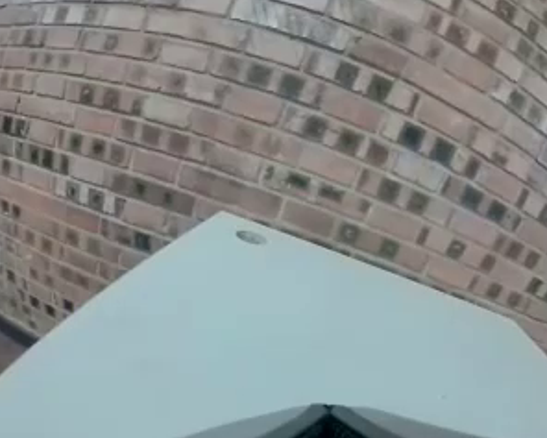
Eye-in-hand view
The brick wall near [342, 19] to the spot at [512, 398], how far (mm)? ~719 mm
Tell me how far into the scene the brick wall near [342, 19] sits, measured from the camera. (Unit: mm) ~496 mm
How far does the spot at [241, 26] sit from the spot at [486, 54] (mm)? ~507 mm
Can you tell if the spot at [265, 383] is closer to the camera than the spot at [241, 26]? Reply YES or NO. YES
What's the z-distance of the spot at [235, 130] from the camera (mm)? ~581 mm
